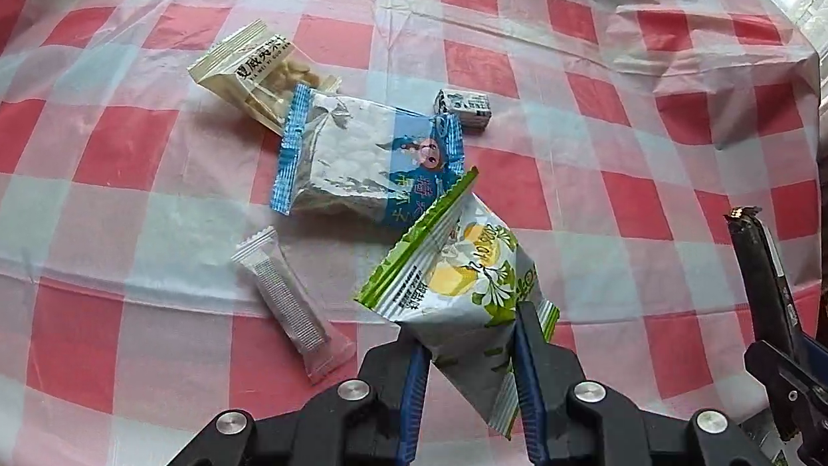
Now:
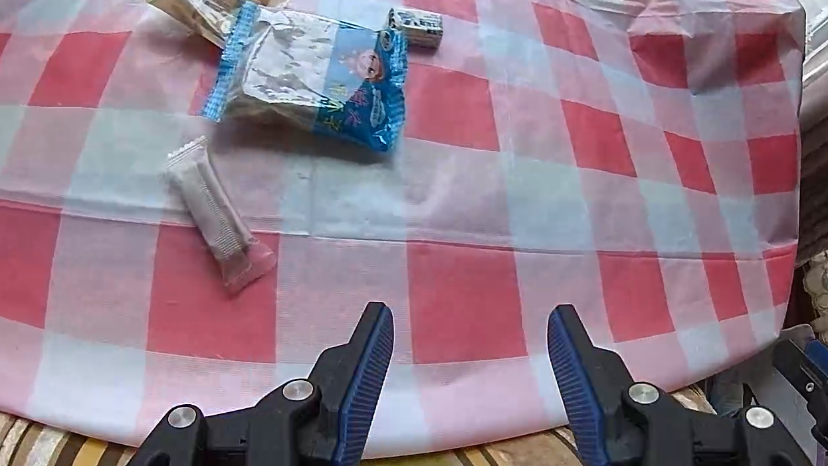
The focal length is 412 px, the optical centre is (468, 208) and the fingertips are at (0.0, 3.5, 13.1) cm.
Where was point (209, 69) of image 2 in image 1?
[266, 155]
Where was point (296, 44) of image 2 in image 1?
[356, 133]
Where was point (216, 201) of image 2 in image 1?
[294, 296]
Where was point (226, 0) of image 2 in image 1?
[277, 82]
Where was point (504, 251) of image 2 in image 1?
[563, 326]
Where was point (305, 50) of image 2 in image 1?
[366, 140]
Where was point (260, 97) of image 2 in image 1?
[328, 190]
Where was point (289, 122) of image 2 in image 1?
[357, 214]
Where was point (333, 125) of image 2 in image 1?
[401, 217]
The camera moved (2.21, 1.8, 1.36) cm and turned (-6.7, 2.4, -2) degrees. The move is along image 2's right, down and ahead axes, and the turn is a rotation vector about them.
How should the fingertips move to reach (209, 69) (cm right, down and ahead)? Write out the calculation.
Match in image 1: (266, 155)
Lens distortion: too large to triangulate
Estimated depth ≈ 17.5 cm
Right of the camera ≈ -13.5 cm
Down from the camera ≈ -7.3 cm
From the fingertips = (right, down, depth) - fingertips = (-13.5, -7.3, 17.5) - (0.0, 3.5, 13.1) = (-13.5, -10.8, 4.4) cm
Between the fingers? no
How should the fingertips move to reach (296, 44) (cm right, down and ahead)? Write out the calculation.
Match in image 1: (356, 133)
Lens distortion: too large to triangulate
Estimated depth ≈ 17.9 cm
Right of the camera ≈ -8.5 cm
Down from the camera ≈ -8.1 cm
From the fingertips = (right, down, depth) - fingertips = (-8.5, -8.1, 17.9) - (0.0, 3.5, 13.1) = (-8.5, -11.6, 4.8) cm
Between the fingers? no
